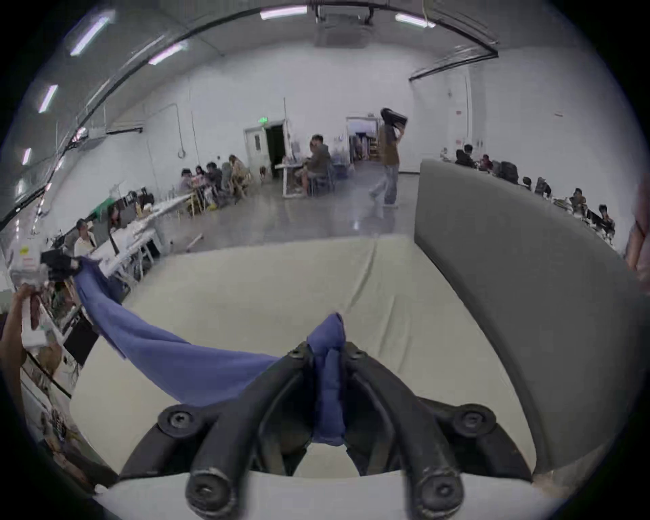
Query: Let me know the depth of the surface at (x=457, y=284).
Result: 74.3 cm
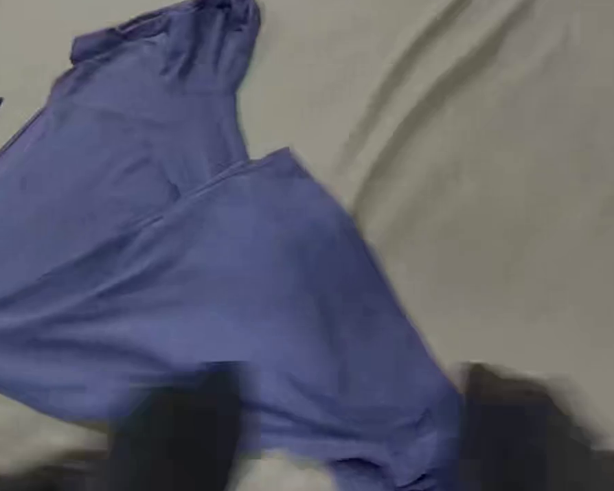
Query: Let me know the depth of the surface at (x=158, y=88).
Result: 37.5 cm
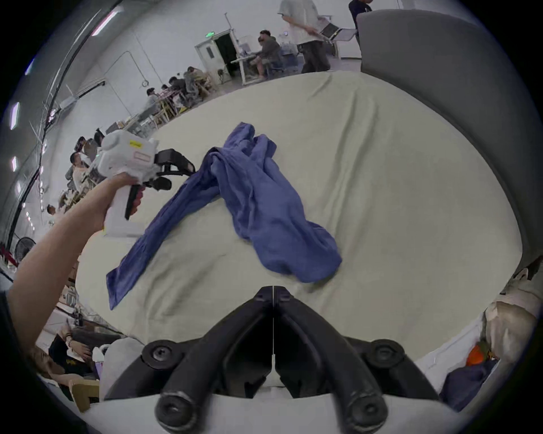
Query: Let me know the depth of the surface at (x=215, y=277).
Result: 23.9 cm
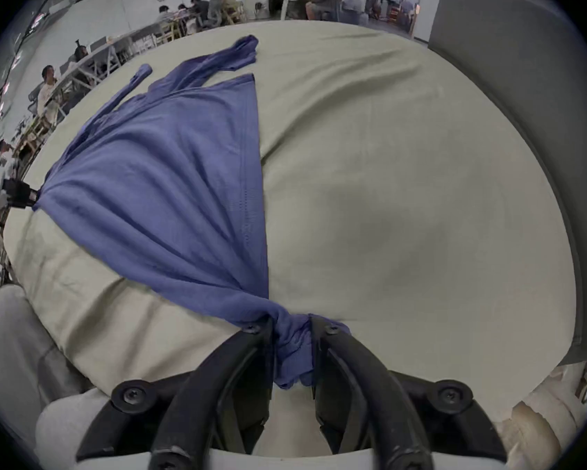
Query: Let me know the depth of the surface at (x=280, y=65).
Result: 25.9 cm
